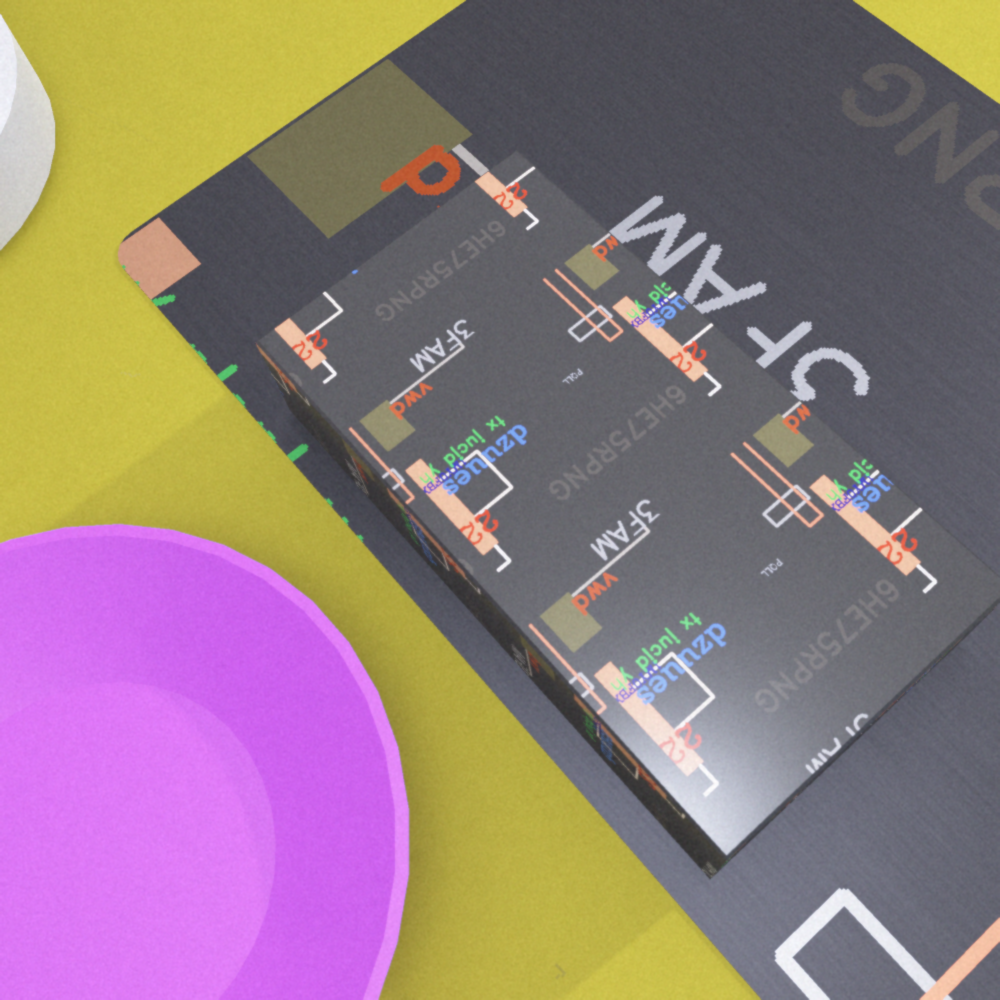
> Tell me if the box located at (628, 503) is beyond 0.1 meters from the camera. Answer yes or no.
yes
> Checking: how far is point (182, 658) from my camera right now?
That's 0.296 meters.
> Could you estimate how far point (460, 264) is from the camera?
The depth is 0.299 meters.
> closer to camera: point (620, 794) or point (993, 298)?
It looks like point (620, 794) is nearer.
